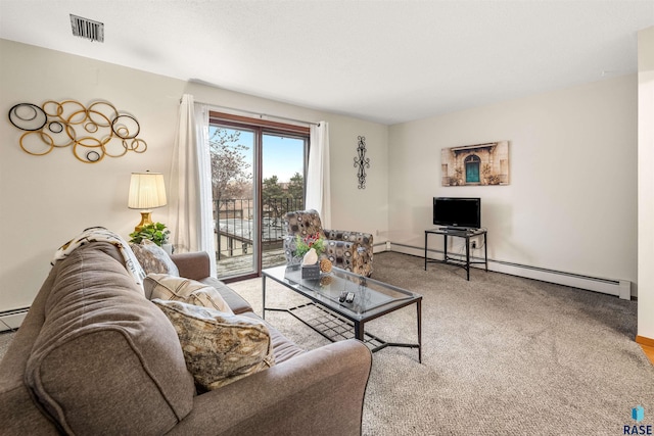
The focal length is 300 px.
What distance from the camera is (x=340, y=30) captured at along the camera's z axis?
93.7 inches

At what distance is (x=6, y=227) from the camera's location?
261cm

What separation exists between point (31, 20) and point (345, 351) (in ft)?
10.5

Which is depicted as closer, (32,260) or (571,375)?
(571,375)

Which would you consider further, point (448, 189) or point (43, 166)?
point (448, 189)

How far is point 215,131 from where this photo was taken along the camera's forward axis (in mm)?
3857

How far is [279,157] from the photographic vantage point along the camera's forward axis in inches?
174

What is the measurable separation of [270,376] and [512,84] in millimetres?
4077

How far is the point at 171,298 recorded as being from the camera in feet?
3.81

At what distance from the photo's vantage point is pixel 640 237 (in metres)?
2.37

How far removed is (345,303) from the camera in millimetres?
2023

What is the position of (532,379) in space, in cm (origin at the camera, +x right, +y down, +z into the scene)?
(131, 103, 193)

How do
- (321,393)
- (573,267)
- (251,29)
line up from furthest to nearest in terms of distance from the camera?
(573,267), (251,29), (321,393)

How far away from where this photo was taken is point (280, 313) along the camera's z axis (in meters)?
2.97

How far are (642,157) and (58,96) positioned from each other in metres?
4.92

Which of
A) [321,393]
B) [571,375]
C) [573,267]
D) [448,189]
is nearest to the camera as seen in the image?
[321,393]

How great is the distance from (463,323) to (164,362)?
2.65 metres

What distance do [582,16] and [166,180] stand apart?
399 cm

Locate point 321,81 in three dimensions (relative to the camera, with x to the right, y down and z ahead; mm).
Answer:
(-64, -1548, 3430)

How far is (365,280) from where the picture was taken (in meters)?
2.53

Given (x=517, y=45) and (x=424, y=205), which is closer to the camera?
(x=517, y=45)

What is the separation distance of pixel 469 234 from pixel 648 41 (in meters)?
2.42

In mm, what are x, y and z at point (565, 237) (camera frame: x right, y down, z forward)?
(2961, 241, 3766)
